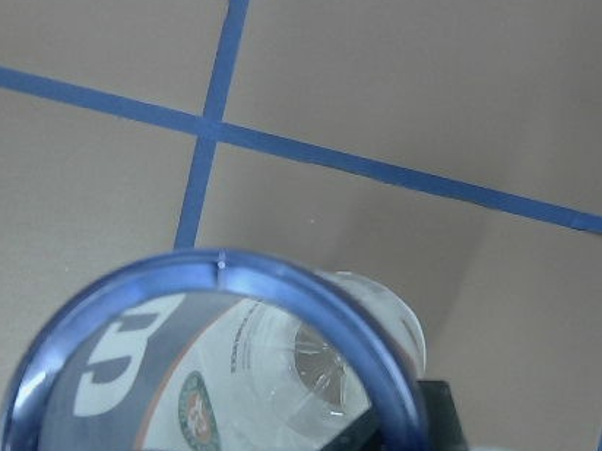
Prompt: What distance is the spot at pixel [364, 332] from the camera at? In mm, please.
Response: 135 mm

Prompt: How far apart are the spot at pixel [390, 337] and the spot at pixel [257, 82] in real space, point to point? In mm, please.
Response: 231 mm

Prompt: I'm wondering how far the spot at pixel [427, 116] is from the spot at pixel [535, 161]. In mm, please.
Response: 62 mm

